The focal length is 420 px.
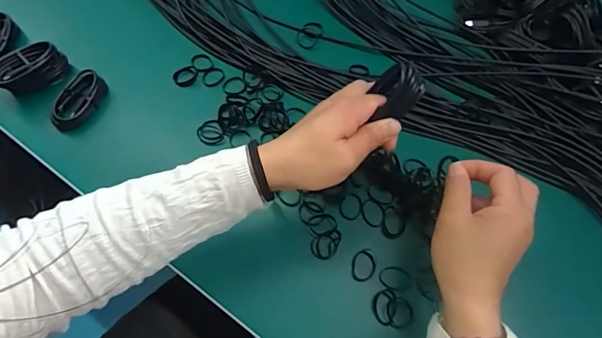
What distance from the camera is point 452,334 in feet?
0.926

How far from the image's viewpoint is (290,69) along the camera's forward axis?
0.494 meters

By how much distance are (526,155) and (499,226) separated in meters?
0.184

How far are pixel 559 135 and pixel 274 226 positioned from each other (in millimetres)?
308

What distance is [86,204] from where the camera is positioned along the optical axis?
0.314 metres

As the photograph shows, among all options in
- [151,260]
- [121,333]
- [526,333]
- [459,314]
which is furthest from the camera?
[121,333]

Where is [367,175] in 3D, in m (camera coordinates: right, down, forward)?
(0.070, 0.007, 0.439)

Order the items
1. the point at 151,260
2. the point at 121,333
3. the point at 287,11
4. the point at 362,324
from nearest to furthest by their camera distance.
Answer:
the point at 151,260 < the point at 362,324 < the point at 121,333 < the point at 287,11

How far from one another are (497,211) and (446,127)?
0.568ft

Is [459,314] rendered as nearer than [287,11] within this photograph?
Yes

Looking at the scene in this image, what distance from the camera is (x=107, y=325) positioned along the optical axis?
0.548 m

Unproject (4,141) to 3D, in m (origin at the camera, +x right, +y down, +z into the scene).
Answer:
(-0.570, -0.053, 0.805)

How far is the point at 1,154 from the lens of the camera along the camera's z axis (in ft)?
2.641

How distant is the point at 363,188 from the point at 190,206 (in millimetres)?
193

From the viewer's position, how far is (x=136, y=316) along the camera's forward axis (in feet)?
1.792

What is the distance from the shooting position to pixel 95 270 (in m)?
0.311

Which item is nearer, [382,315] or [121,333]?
[382,315]

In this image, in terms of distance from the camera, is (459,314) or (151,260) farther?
(151,260)

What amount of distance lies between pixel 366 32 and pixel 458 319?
355mm

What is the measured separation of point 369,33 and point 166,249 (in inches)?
13.75

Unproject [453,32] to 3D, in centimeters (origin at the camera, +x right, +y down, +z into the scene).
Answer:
(18.6, -16.7, 51.0)

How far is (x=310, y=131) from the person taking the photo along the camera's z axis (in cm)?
31.1

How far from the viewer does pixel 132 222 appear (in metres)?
0.310
